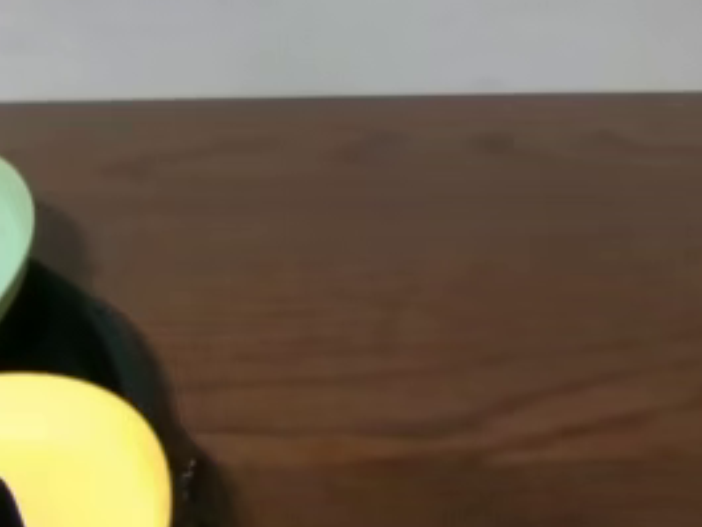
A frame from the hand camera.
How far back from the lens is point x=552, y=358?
39.3 centimeters
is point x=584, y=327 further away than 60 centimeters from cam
No
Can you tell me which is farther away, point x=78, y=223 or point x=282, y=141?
Point x=282, y=141
